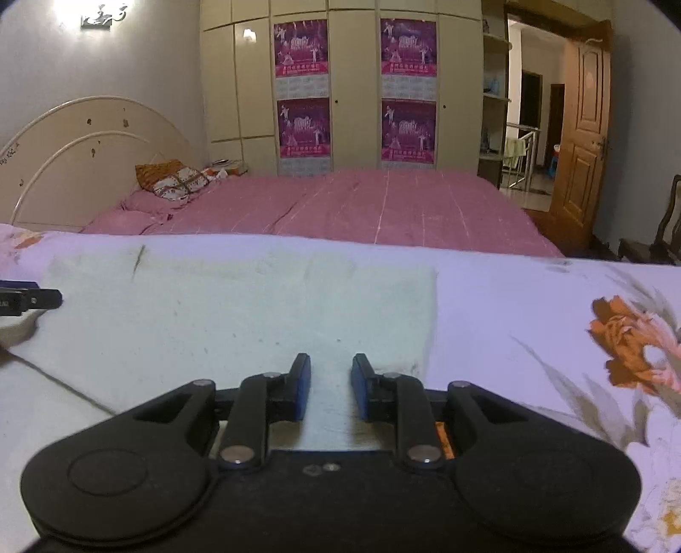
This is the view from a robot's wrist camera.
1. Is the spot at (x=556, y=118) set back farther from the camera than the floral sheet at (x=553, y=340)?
Yes
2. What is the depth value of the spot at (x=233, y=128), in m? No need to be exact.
About 2.09 meters from the camera.
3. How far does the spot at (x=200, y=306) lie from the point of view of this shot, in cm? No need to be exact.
Approximately 19 centimeters.
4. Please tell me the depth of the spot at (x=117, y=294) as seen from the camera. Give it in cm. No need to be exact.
20 centimeters or so.
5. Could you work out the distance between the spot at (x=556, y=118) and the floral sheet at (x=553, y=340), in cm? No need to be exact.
roughly 669 centimeters
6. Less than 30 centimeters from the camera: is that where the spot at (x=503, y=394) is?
Yes
